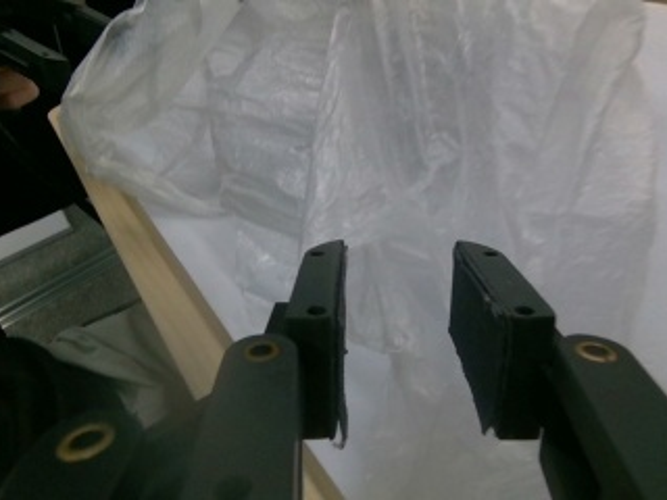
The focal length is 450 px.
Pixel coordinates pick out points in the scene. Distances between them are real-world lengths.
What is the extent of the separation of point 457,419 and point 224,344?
119mm

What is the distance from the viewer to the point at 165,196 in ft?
1.05

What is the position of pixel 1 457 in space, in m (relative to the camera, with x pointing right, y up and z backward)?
(-0.165, -0.103, -0.233)

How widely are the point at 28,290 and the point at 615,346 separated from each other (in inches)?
65.32

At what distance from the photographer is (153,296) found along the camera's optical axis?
0.27 meters

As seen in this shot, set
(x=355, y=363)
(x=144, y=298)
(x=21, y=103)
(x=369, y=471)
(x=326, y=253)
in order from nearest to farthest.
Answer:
1. (x=326, y=253)
2. (x=369, y=471)
3. (x=355, y=363)
4. (x=144, y=298)
5. (x=21, y=103)

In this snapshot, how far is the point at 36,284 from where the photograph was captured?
142.7cm

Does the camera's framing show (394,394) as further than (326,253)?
Yes

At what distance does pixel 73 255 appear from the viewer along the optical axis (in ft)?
4.92

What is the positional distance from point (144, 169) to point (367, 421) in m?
0.25

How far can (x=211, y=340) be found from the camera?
9.39 inches

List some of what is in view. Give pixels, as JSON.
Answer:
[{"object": "bag", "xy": [420, 157]}]

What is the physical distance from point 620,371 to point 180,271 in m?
0.25

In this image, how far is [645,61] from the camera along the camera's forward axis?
352 millimetres

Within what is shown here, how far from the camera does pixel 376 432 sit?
0.18 meters

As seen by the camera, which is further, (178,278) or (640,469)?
(178,278)

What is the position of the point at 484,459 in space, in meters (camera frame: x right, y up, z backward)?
(0.056, -0.078, -0.164)

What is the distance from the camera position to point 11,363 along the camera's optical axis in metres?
0.29
